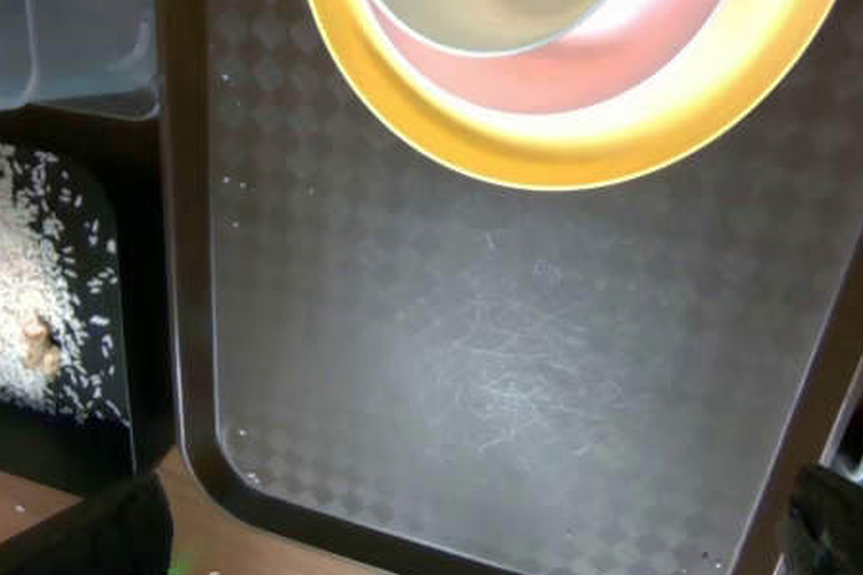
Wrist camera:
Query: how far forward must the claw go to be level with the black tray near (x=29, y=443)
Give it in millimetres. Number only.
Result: 218
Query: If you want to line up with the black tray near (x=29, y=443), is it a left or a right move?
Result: left
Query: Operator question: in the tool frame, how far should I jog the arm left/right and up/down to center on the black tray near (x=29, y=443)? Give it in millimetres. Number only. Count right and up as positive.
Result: (-255, -157)
